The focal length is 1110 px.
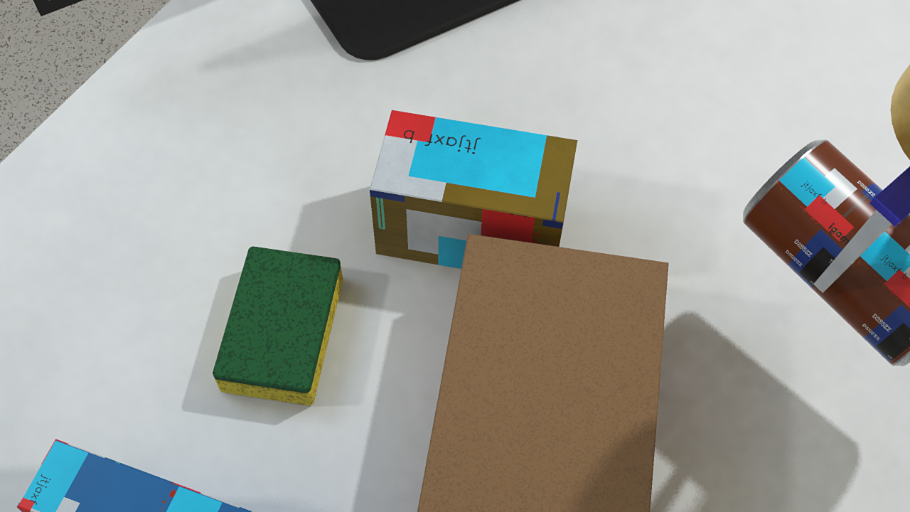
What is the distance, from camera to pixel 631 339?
65.1 cm

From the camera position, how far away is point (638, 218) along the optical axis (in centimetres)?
77.4

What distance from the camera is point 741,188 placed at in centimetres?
78.7

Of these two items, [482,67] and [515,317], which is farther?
[482,67]

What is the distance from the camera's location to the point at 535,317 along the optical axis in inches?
25.89

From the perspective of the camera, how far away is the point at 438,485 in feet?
1.987

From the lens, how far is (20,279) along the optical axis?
74.4 cm

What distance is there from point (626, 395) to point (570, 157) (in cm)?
15.9

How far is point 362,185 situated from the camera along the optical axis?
78.5 cm

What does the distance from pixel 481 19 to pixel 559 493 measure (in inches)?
16.07

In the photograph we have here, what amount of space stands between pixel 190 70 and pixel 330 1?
12.0 cm

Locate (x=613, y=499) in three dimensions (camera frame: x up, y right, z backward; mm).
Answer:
(-132, 86, -603)

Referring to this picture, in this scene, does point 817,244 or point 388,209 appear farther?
point 388,209

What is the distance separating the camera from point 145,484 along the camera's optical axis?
0.571 metres

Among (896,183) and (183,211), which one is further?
(183,211)

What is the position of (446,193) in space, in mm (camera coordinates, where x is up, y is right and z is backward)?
(39, -5, -685)

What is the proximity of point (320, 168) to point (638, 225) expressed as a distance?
0.228 meters
